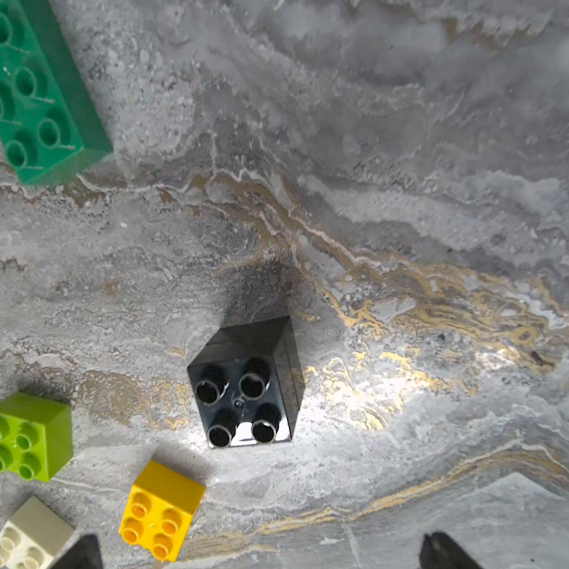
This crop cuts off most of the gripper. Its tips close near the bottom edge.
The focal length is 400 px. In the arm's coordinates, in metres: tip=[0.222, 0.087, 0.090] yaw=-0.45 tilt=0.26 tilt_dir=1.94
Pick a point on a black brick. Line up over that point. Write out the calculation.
Black brick: at (247, 393)
Going straight down, the gripper lands at: (306, 399)
Error right in the picture ≈ -0.015 m
Error up in the picture ≈ 0.020 m
Picture right, in the arm's axes = (cos(yaw), sin(yaw)) = (cos(-0.45), sin(-0.45)) = (0.900, -0.435)
Picture up, in the arm's axes = (-sin(yaw), cos(yaw)) = (0.435, 0.900)
Move = error right × picture right + error up × picture up = -0.015 × (0.900, -0.435) + 0.020 × (0.435, 0.900) = (-0.005, 0.025) m
Target = tip + move = (0.222, 0.087) + (-0.005, 0.025) = (0.217, 0.112) m
Distance to move = √((-0.005)² + 0.025²) = 0.025 m
Lined up before moving (within 0.02 m)? 0.025 ≥ 0.02, so no
